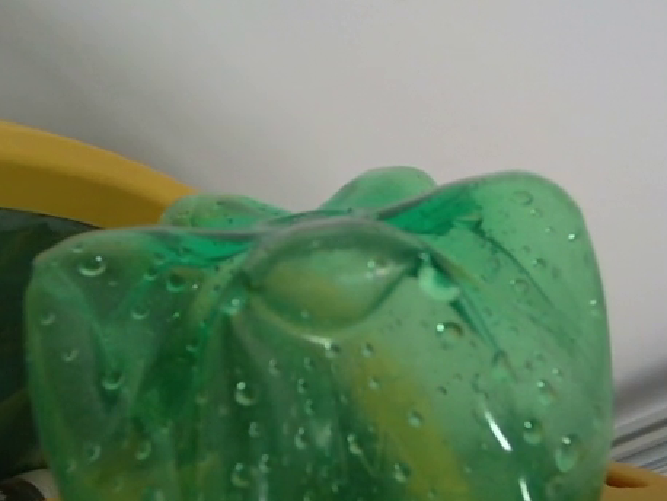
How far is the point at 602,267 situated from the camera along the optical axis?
1.654ft

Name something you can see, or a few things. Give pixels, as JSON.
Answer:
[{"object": "green bottle", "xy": [326, 408]}]

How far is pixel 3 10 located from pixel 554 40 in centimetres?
32.0

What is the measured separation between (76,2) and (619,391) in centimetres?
66.5

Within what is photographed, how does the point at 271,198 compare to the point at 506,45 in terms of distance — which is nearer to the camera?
the point at 506,45

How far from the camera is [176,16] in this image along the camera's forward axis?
1.097 ft

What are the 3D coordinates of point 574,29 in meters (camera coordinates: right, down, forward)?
(0.150, -0.137, 0.345)

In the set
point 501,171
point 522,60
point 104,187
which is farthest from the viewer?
point 501,171

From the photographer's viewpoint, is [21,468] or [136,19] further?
[136,19]

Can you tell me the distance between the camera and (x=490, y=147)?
406 millimetres

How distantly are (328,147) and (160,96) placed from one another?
112mm

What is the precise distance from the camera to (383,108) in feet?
1.248

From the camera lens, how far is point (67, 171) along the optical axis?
15.5cm

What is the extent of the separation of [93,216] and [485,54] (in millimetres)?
274

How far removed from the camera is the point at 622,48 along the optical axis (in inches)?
13.96

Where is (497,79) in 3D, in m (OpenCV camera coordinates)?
(0.107, -0.112, 0.368)

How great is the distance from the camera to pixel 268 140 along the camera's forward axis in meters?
0.396

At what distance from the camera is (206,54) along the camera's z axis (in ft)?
1.152
